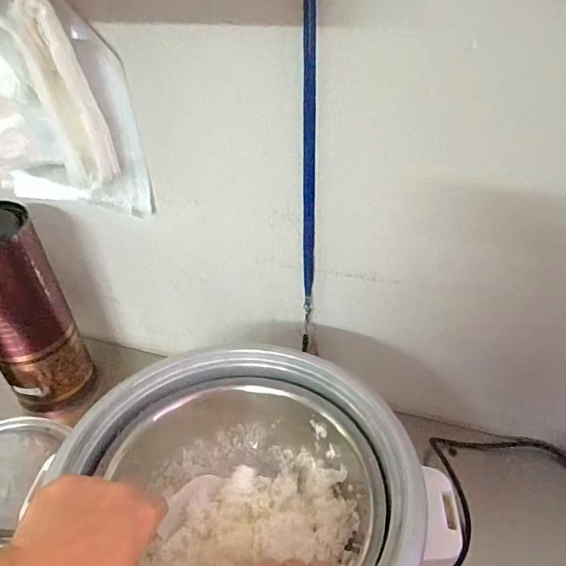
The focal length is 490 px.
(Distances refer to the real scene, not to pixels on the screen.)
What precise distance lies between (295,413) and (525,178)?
1.265 ft

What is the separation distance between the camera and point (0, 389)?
34.13 inches

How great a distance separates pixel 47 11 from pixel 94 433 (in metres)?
0.435

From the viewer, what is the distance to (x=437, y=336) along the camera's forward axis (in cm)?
73.8

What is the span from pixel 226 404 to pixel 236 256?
0.828ft

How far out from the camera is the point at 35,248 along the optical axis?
2.292 ft

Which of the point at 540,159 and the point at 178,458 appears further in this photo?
the point at 540,159

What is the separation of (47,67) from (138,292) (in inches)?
14.84

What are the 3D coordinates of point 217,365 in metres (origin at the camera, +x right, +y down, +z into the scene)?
(-0.073, 0.093, 0.525)

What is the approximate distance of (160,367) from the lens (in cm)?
52.2

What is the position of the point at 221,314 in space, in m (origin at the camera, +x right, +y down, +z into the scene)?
(-0.102, 0.054, 0.792)

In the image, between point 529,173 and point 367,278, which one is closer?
point 529,173

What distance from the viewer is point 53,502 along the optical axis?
11.51 inches

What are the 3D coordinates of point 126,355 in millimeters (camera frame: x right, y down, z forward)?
(-293, 139, 889)

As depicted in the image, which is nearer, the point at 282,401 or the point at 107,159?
the point at 282,401

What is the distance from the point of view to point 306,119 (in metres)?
0.560

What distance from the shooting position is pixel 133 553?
0.957 ft

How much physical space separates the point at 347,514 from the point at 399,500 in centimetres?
7.1

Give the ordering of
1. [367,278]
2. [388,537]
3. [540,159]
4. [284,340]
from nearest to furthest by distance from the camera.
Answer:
[388,537], [540,159], [367,278], [284,340]

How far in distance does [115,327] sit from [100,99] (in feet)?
1.337

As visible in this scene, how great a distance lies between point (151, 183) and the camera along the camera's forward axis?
0.681 m

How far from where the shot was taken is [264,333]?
2.509 feet

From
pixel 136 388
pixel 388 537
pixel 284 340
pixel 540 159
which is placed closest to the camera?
pixel 388 537
